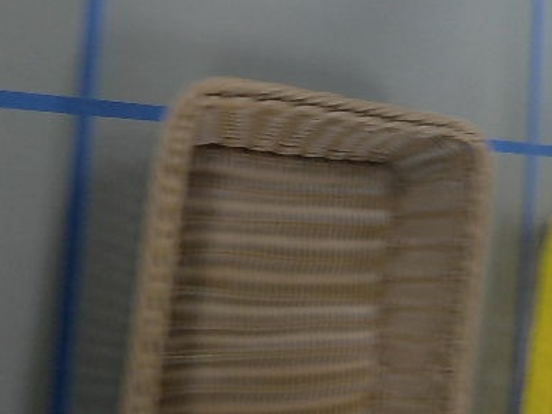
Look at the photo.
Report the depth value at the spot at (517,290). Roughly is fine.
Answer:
About 60 cm.
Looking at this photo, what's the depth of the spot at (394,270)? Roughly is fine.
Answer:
About 50 cm.
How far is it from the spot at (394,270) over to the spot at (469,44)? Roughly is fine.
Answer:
About 20 cm.
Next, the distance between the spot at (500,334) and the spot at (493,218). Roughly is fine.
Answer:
About 10 cm.
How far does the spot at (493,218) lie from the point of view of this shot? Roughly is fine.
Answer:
About 58 cm.
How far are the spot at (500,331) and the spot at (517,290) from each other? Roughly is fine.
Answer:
About 4 cm.
